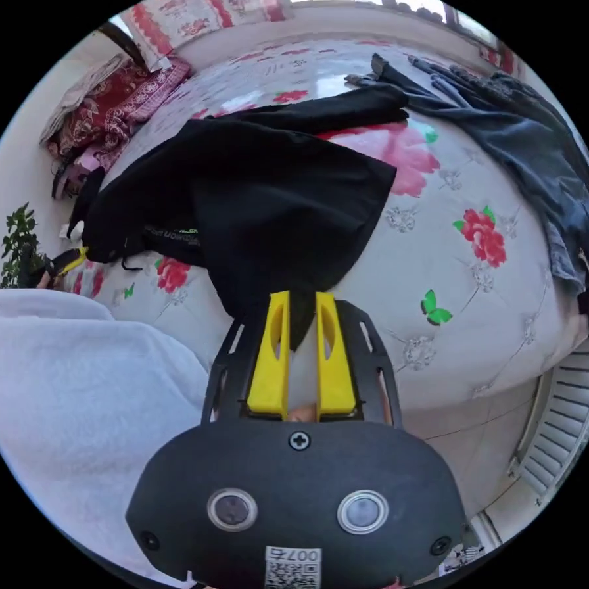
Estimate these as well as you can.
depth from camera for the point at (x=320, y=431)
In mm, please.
~45 mm

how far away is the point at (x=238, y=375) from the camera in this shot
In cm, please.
~7 cm

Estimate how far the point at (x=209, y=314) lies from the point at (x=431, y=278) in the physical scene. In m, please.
~0.22 m

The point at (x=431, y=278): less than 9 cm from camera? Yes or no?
no

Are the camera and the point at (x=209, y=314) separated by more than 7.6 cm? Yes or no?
yes

